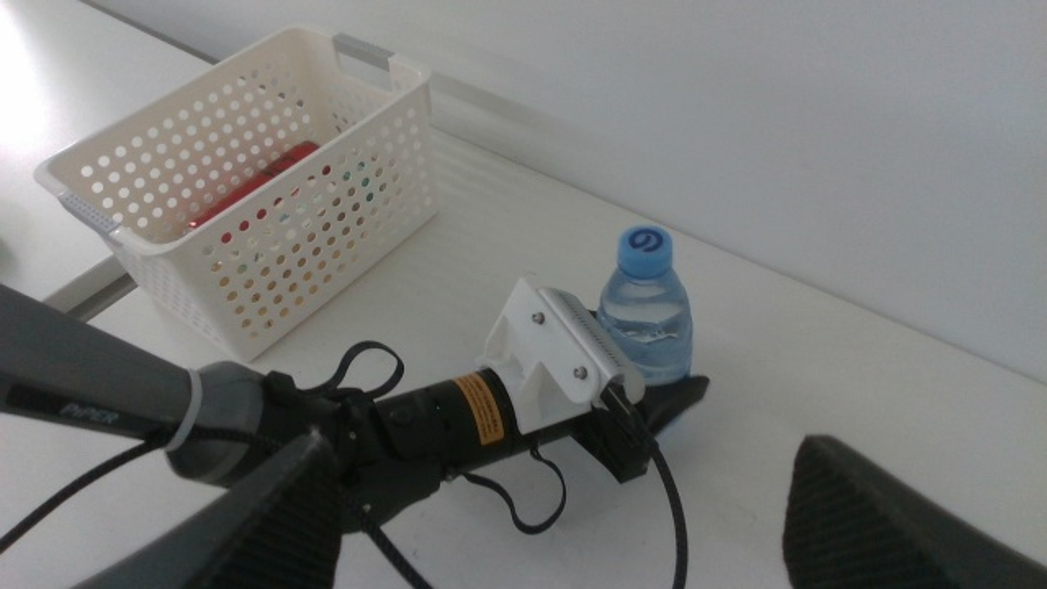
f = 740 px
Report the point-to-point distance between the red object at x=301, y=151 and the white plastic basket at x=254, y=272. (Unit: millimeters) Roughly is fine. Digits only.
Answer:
234
